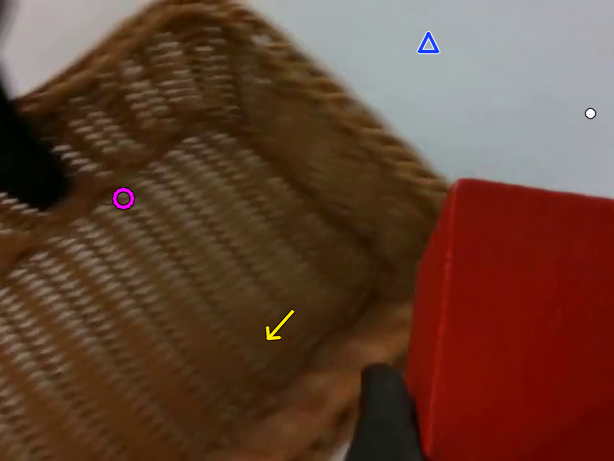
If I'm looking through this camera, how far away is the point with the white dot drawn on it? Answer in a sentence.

The camera is separated from the point with the white dot drawn on it by 43.1 cm.

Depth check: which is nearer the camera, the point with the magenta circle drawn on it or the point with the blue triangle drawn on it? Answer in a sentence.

Between the point with the magenta circle drawn on it and the point with the blue triangle drawn on it, the one closer to the camera is the point with the magenta circle drawn on it.

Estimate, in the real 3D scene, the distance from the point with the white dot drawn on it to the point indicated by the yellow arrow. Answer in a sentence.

The vector from the point with the white dot drawn on it to the point indicated by the yellow arrow has a length of 28.7 cm.

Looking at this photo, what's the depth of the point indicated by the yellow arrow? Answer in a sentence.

The point indicated by the yellow arrow is at a depth of 35.4 cm.

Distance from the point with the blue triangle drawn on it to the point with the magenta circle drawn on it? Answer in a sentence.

The vector from the point with the magenta circle drawn on it to the point with the blue triangle drawn on it has a length of 25.4 cm.

